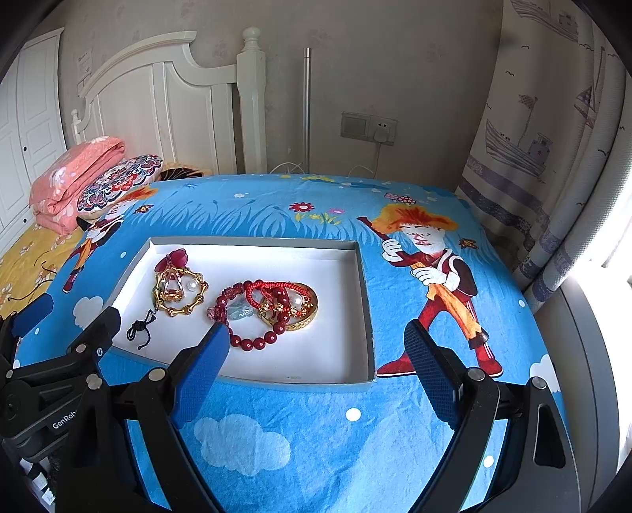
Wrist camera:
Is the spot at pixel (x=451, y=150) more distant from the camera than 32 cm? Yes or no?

yes

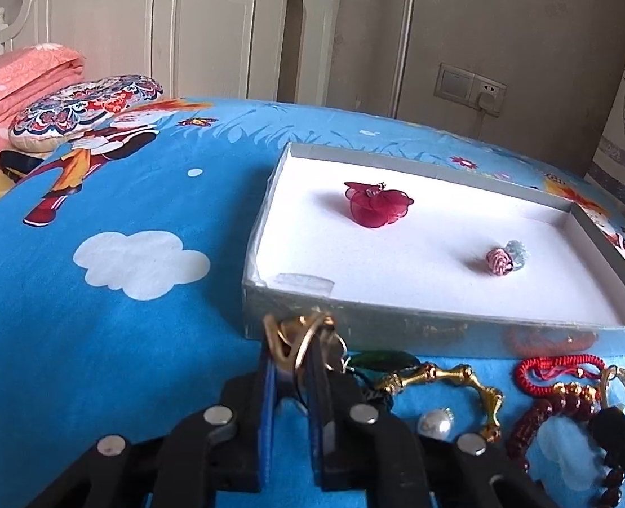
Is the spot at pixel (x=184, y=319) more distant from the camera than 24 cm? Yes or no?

no

